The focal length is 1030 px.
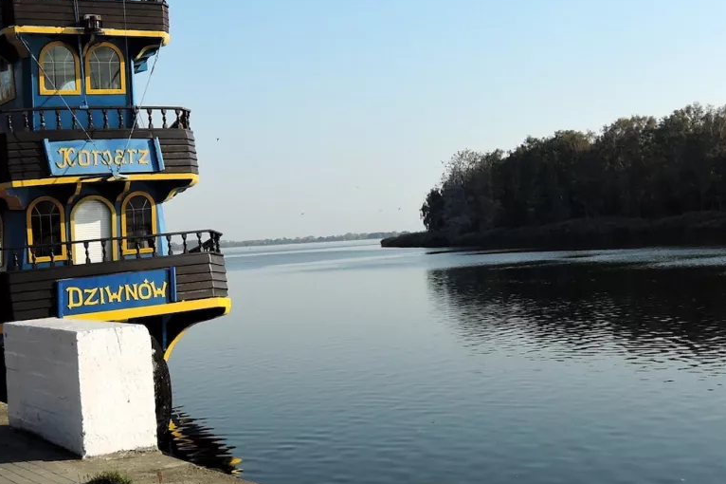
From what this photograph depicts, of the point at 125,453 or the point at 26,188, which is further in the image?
the point at 26,188

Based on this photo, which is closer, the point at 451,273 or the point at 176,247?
the point at 176,247

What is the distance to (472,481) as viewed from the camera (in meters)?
12.7

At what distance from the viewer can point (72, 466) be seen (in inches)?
354

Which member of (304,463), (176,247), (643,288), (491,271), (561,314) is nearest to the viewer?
(304,463)

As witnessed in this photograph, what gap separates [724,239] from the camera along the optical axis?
260 feet

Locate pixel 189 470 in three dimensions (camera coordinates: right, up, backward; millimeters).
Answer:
(-1492, -1956, -8888)

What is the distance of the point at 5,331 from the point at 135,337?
7.24 feet

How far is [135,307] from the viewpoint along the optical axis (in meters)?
16.6

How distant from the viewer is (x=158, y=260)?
16802mm

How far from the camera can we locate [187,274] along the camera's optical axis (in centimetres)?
1713

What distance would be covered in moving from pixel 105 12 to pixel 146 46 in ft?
3.33

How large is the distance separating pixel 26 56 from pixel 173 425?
688cm

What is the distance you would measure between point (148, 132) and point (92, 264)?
2534 mm

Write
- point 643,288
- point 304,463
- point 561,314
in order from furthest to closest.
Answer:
1. point 643,288
2. point 561,314
3. point 304,463

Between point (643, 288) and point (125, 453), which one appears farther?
point (643, 288)

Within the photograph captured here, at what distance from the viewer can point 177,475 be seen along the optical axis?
864 centimetres

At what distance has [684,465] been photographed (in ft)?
42.0

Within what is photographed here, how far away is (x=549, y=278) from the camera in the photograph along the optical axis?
2069 inches

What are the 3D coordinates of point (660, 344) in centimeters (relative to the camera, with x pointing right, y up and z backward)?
(697, -239, -2423)

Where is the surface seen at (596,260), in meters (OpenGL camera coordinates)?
(15.08, -1.20, -66.68)

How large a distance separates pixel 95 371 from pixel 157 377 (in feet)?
19.9

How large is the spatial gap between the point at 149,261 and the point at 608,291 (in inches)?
1068
